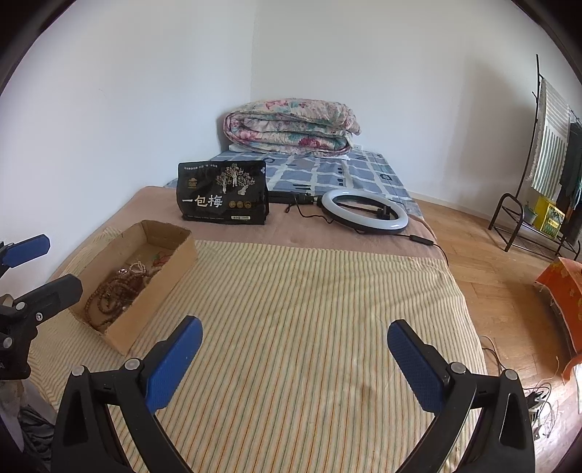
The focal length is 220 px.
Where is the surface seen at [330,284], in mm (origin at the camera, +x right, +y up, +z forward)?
(65, -56, 380)

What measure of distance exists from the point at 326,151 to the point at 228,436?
1.24 metres

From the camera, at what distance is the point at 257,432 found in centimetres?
19.2

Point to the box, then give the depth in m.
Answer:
[160, 287], 0.312 m

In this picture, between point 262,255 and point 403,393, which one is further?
point 262,255

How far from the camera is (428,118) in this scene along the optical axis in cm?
120.9

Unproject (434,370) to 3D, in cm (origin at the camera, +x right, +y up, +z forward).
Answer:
(5.2, -4.3, 6.1)

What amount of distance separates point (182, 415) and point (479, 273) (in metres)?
1.38

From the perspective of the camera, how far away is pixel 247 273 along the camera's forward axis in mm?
397

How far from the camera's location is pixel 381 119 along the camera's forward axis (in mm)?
1320

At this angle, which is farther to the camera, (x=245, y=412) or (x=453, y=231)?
(x=453, y=231)

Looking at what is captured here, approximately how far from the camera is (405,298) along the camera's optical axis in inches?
14.03

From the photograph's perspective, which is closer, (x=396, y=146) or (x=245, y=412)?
(x=245, y=412)

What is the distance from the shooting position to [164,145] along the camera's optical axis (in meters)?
0.73

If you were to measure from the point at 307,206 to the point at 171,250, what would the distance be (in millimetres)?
377

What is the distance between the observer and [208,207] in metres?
0.52

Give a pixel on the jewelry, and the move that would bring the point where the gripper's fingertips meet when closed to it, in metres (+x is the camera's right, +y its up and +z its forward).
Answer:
[116, 291], offset (-0.318, -0.034, 0.178)

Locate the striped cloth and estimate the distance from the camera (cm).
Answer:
[309, 309], 33.9 cm

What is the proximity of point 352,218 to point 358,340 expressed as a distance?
305 mm

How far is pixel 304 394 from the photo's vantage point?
0.23 meters
